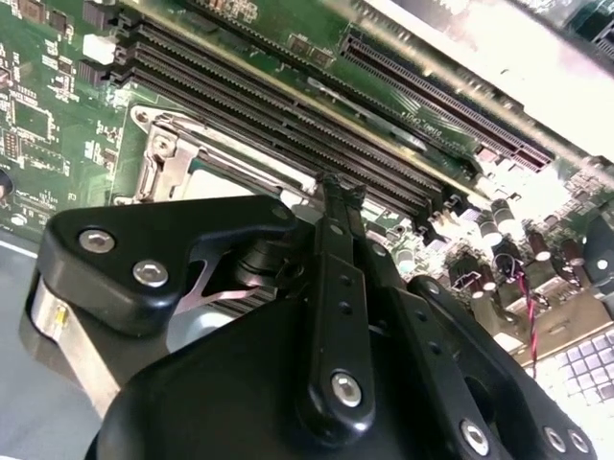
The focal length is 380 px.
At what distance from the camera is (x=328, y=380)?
6.2 cm

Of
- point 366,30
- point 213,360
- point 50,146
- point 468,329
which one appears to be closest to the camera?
point 213,360

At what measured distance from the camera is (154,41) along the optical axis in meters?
0.14

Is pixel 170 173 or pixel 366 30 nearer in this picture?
pixel 366 30

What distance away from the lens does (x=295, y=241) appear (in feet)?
0.37

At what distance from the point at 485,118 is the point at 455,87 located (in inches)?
0.60

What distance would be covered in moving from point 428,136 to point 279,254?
3.18 inches

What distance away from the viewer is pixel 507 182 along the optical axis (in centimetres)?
15.9

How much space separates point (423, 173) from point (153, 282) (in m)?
0.12

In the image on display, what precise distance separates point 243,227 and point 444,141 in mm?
94

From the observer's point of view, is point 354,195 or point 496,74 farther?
point 354,195

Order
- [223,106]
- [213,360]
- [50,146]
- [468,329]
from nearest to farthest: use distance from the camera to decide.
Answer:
1. [213,360]
2. [468,329]
3. [223,106]
4. [50,146]

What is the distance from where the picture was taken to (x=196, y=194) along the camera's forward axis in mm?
173

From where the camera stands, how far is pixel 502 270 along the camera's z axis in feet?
0.58

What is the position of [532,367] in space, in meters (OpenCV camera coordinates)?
(0.102, 0.063, 0.169)

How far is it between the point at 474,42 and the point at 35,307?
0.316 feet

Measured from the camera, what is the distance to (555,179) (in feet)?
0.51

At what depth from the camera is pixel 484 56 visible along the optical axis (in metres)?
0.06

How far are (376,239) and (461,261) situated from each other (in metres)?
0.05

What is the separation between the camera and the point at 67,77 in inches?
5.92

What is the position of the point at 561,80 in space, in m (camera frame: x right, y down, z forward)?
(0.044, -0.025, 0.065)

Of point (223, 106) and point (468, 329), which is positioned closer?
point (468, 329)

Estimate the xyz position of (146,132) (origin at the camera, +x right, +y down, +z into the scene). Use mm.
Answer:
(-68, -41, 161)
